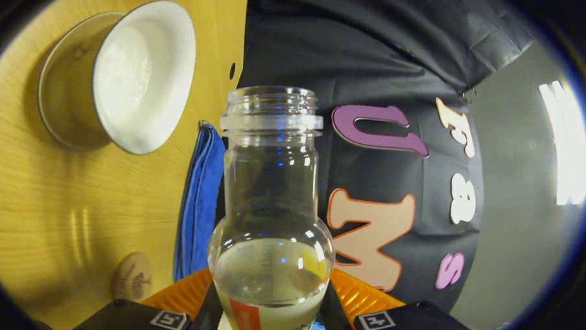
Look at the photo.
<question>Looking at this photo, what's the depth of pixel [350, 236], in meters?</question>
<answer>Close to 0.537 m.</answer>
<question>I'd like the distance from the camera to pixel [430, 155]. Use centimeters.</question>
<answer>Somewhere near 70.3 cm.</answer>
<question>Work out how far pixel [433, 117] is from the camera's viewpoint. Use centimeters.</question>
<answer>About 78.7 cm from the camera.</answer>
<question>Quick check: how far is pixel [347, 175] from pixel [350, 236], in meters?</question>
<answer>Close to 0.204 m.</answer>
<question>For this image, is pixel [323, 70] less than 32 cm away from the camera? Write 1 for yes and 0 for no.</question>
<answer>0</answer>
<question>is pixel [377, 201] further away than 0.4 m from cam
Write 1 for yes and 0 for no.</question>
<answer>1</answer>
